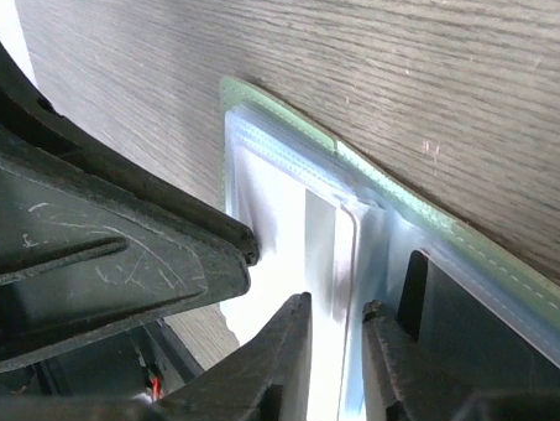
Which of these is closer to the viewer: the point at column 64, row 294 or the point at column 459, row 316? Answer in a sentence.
Of the point at column 459, row 316 and the point at column 64, row 294, the one nearer the lens is the point at column 459, row 316.
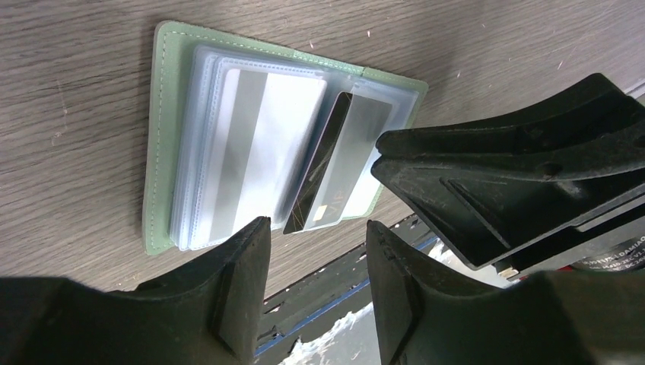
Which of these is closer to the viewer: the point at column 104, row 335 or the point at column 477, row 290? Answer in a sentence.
Of the point at column 477, row 290 and the point at column 104, row 335, the one nearer the lens is the point at column 104, row 335.
